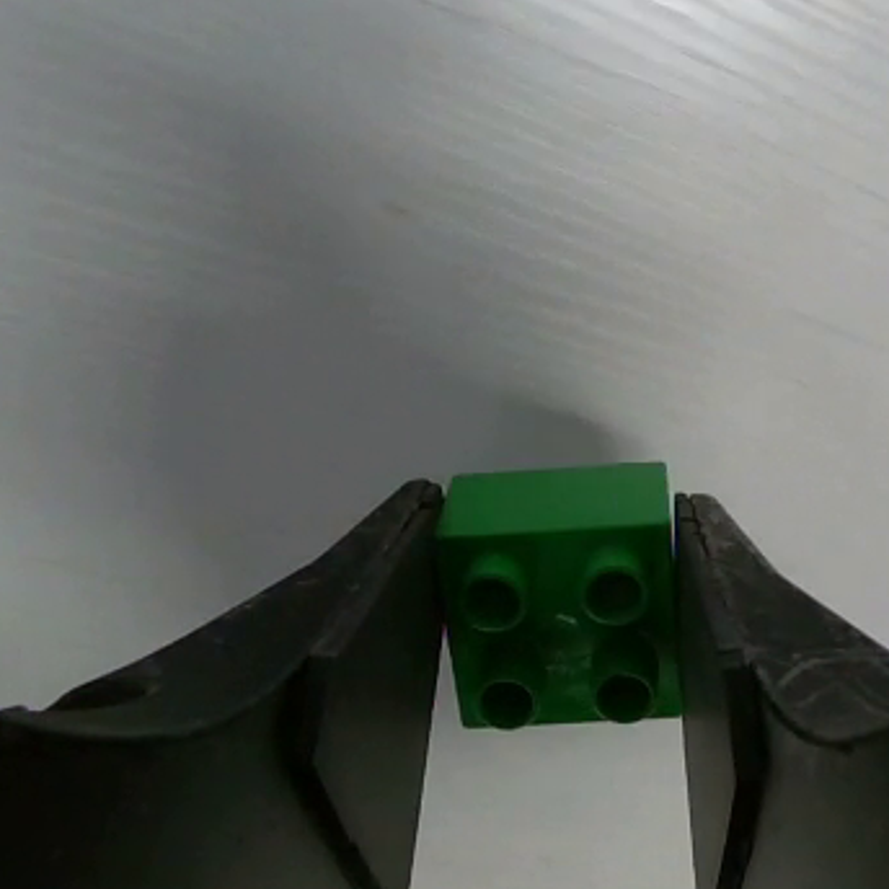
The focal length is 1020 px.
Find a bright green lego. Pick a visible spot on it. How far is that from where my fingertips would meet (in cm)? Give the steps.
Where the fingertips would meet: pixel (561, 514), depth: about 14.9 cm
Bright green lego: pixel (556, 559), depth: about 13.2 cm
Ahead = object depth - fingertip depth = 13.2 - 14.9 = -1.7 cm
Right of the fingertips: about 0.0 cm
Down from the fingertips: about 0.4 cm
Straight-line distance = sqrt(ahead^2 + right^2 + down^2) = sqrt((-1.7)^2 + 0.0^2 + 0.4^2) = 1.7 cm
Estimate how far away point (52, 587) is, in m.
0.16
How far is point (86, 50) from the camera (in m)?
0.13
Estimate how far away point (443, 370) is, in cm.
16.0
